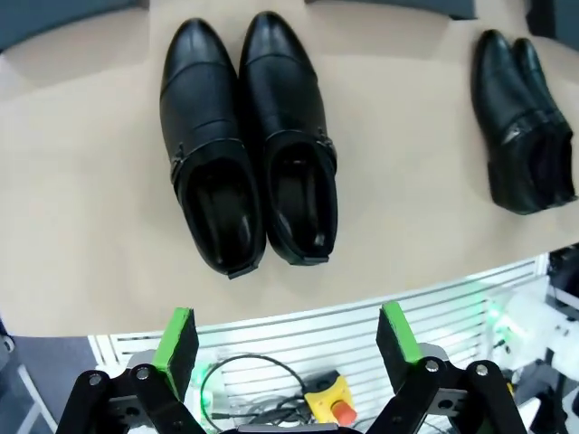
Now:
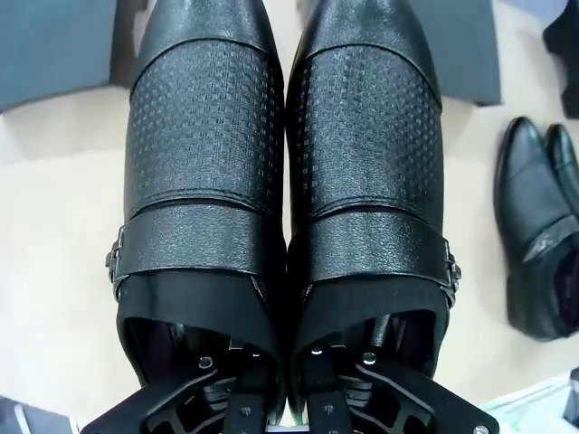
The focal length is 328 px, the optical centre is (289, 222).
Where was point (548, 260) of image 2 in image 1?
[522, 145]
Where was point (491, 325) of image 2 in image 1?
[478, 202]
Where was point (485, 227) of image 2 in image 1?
[466, 118]
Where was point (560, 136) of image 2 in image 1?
[526, 47]
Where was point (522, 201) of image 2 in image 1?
[496, 97]
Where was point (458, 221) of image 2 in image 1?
[443, 113]
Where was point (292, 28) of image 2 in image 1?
out of view
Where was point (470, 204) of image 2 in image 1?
[452, 99]
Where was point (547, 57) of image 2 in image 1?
out of view
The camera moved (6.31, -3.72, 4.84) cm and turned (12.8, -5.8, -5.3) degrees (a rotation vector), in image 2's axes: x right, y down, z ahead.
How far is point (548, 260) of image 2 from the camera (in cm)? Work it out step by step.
Same point in image 1: (522, 145)
Lens distortion: too large to triangulate
Depth by eye: about 27.4 cm
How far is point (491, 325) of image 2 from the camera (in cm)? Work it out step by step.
Same point in image 1: (478, 202)
Lens distortion: too large to triangulate
Depth by eye: about 34.2 cm
